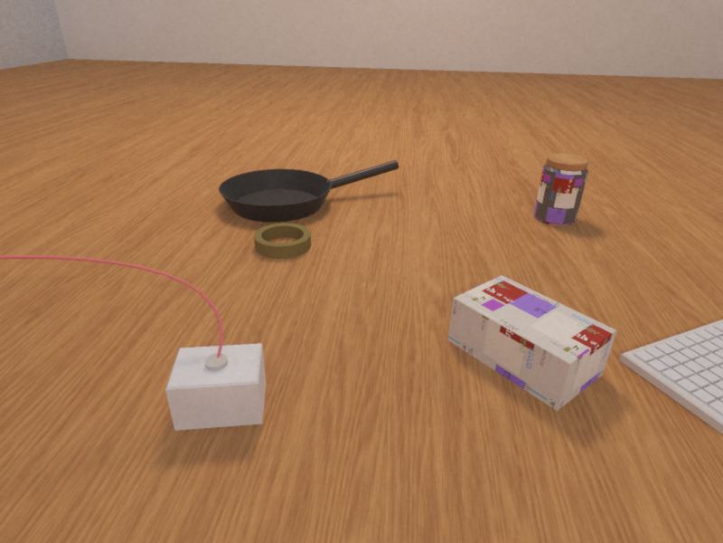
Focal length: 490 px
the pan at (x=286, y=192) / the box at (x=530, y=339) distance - 74.0 cm
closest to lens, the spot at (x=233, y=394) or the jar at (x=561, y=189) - The spot at (x=233, y=394)
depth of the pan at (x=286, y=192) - 113.3 cm
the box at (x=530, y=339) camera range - 54.1 cm
